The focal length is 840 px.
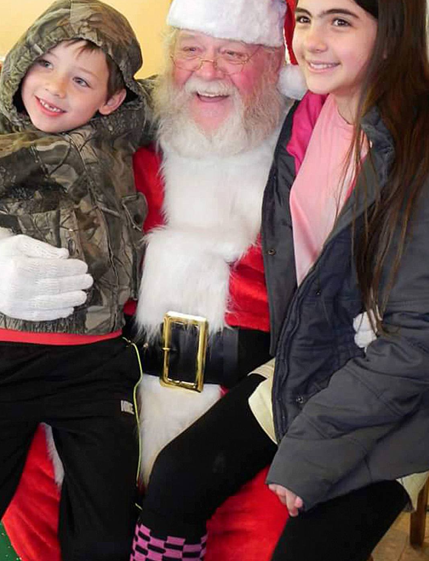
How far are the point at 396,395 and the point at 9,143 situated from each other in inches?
32.0

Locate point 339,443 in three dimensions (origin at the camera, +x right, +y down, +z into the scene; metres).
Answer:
(0.18, 0.24, 1.23)

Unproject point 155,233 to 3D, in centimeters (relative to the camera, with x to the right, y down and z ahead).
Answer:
(-11, -9, 163)

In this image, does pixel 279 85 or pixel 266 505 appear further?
pixel 279 85

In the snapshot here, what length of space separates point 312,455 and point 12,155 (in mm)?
747

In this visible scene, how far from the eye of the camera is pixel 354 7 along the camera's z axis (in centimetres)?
137

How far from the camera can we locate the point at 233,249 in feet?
5.20

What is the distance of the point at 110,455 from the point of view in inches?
58.0

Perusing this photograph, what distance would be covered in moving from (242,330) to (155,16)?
3977 millimetres

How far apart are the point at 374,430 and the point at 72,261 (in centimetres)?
61

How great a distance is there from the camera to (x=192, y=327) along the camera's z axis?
1.58m

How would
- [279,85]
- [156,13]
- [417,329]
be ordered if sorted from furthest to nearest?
[156,13] → [279,85] → [417,329]

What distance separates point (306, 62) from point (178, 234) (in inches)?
15.8

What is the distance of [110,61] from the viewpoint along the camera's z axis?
158 cm

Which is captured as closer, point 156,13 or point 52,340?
point 52,340

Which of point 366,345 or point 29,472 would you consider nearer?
point 366,345

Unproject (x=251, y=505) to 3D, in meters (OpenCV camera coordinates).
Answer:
(0.06, 0.39, 1.47)

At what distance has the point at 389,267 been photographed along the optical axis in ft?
4.18

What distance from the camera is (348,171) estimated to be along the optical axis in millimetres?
1425

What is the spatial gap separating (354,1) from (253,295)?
1.80ft

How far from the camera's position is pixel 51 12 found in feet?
5.09

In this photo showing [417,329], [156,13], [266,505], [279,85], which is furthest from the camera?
[156,13]

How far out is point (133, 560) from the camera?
4.54 ft
